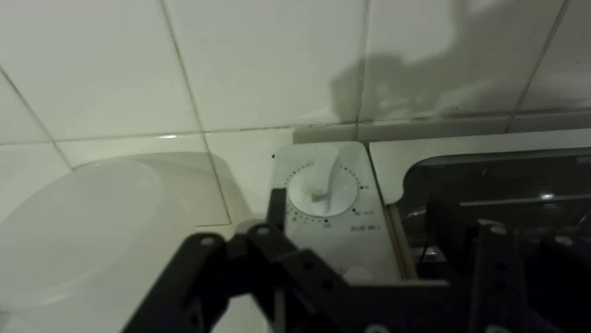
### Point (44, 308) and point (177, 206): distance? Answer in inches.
Somewhere around 3.6 inches.

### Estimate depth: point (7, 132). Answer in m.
Point (7, 132) sits about 0.244 metres away.

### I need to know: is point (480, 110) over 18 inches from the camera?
No

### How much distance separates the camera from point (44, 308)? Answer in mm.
The camera is 183 millimetres from point (44, 308).

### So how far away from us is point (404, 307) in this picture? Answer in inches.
Roughly 3.4 inches from the viewpoint.

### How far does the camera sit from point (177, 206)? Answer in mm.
The depth is 244 millimetres.

